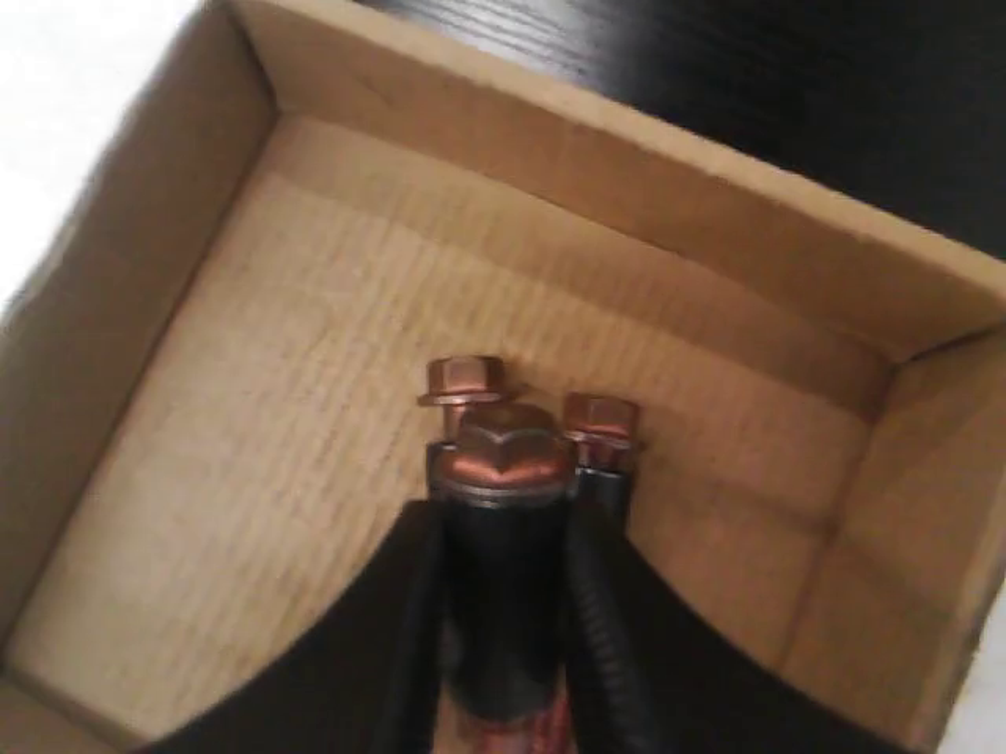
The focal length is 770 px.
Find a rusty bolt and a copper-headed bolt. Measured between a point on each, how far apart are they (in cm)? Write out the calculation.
Rusty bolt: at (511, 454), depth ≈ 10.7 cm
Copper-headed bolt: at (599, 423), depth ≈ 15.4 cm
Gap in the image plane ≈ 1.8 cm
Depth gap = 15.4 - 10.7 = 4.7 cm
Distance = sqrt(gap in the image plane^2 + depth gap^2) = sqrt(1.8^2 + 4.7^2) = 5.0 cm
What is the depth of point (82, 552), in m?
0.164
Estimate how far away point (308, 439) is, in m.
0.167
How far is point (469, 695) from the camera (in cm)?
11.2
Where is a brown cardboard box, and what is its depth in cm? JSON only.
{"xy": [330, 204], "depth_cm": 17.4}
